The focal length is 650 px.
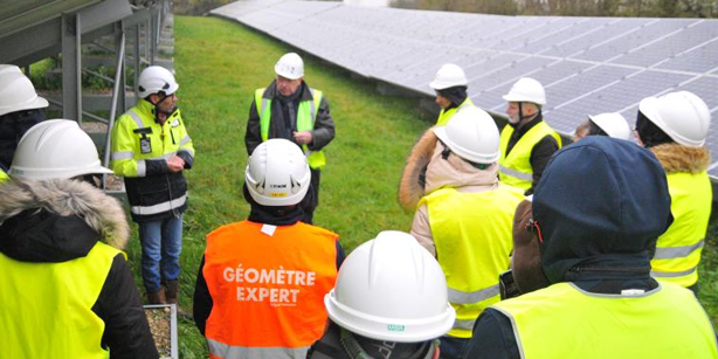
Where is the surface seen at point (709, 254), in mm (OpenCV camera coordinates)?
(3359, 716, 6317)

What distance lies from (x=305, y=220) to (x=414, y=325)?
5.36ft

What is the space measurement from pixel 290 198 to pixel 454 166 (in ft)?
3.09

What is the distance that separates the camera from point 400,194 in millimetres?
3926

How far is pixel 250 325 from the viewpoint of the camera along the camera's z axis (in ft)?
8.44

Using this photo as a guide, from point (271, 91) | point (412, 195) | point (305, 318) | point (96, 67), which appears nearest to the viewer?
point (305, 318)

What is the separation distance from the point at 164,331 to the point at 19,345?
2.32m

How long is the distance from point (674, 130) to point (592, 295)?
82.7 inches

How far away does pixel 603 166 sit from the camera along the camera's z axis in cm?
165

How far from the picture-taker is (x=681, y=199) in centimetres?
323

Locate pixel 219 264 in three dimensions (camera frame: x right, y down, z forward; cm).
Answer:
(-57, 35, 262)

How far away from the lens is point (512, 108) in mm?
5066

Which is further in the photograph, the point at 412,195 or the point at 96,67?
the point at 96,67

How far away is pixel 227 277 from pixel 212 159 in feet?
22.6

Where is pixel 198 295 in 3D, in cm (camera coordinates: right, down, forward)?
(-69, 49, 275)

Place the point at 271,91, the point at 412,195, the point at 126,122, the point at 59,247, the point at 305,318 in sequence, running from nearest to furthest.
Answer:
the point at 59,247
the point at 305,318
the point at 412,195
the point at 126,122
the point at 271,91

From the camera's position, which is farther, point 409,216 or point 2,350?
point 409,216

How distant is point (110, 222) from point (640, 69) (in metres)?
8.24

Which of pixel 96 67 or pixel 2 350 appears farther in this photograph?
pixel 96 67

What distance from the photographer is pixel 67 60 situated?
4.78m

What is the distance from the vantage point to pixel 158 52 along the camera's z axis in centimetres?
1811

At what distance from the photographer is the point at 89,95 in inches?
398

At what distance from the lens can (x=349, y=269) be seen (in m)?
1.84
